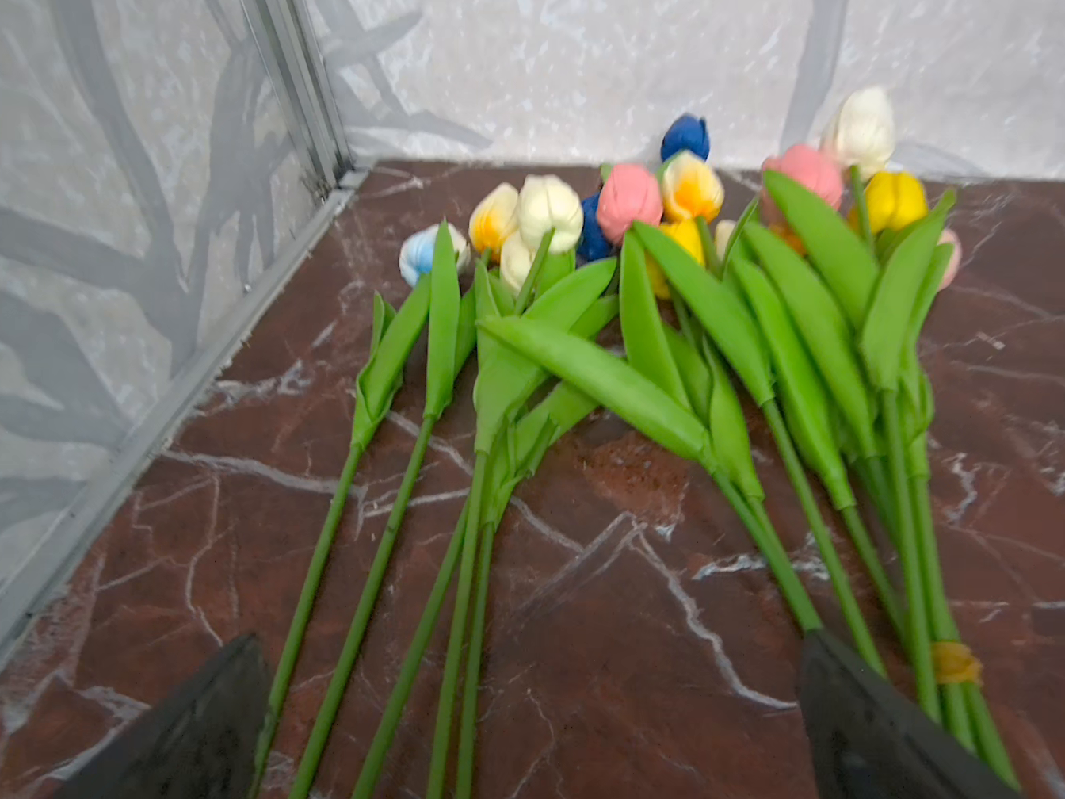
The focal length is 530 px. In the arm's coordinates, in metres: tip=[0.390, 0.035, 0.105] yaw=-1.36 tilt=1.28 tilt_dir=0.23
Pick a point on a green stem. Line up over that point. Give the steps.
Green stem: pixel (426, 429)
Going straight down, the gripper lands at: (548, 792)
Offset right in the picture ~ -0.050 m
Offset up in the picture ~ 0.124 m
Picture right, in the arm's axes = (cos(yaw), sin(yaw)) = (cos(-1.36), sin(-1.36)) = (0.209, -0.978)
Picture up, in the arm's axes = (-sin(yaw), cos(yaw)) = (0.978, 0.209)
Move = offset right * picture right + offset up * picture up = -0.050 * (0.209, -0.978) + 0.124 * (0.978, 0.209) = (0.111, 0.075) m
Target = tip + move = (0.390, 0.035) + (0.111, 0.075) = (0.501, 0.110) m
Distance to move = sqrt(0.111**2 + 0.075**2) = 0.134 m
Lined up to begin with (within 0.02 m)? 0.134 >= 0.02, so no
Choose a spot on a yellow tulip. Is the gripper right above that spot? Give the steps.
Yellow tulip: pixel (690, 181)
Going straight down, the gripper lands at: (548, 792)
Offset right in the picture ~ 0.091 m
Offset up in the picture ~ 0.247 m
Picture right, in the arm's axes = (cos(yaw), sin(yaw)) = (cos(-1.36), sin(-1.36)) = (0.209, -0.978)
Picture up, in the arm's axes = (-sin(yaw), cos(yaw)) = (0.978, 0.209)
Move = offset right * picture right + offset up * picture up = 0.091 * (0.209, -0.978) + 0.247 * (0.978, 0.209) = (0.261, -0.037) m
Target = tip + move = (0.390, 0.035) + (0.261, -0.037) = (0.651, -0.002) m
Distance to move = sqrt(0.261**2 + (-0.037)**2) = 0.264 m
Lined up (within 0.02 m)? 0.264 >= 0.02, so no
